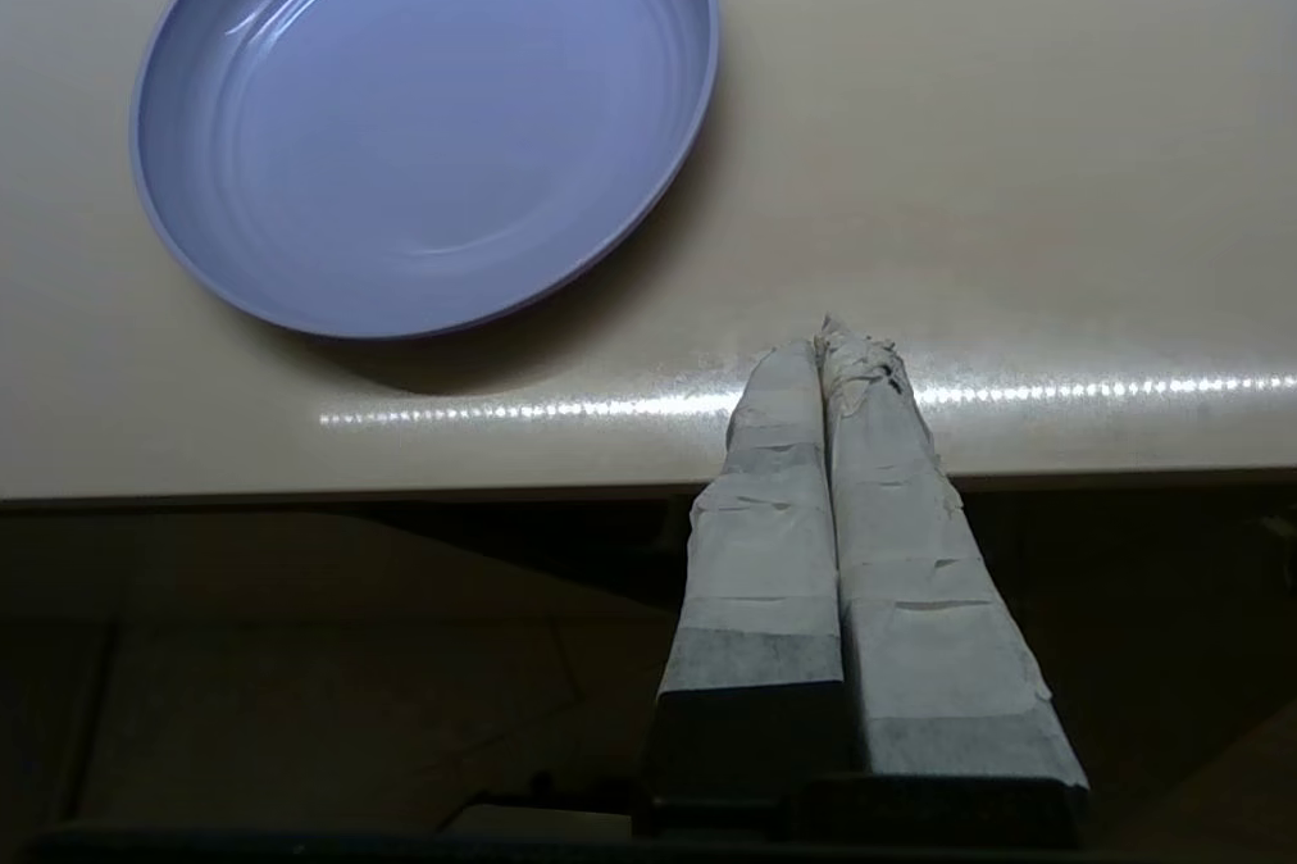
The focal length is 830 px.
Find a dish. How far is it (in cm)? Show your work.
Pixel: (422, 135)
Opposite edges: (130, 140), (695, 140)
Apparent size = 695 - 130 = 565 px
True size ≈ 18.4 cm
Depth = focal length · true size / apparent size = 830 · 18.4 / 565 = 27.0 cm
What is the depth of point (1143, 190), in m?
0.259
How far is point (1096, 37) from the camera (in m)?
0.276
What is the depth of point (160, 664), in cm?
119.4
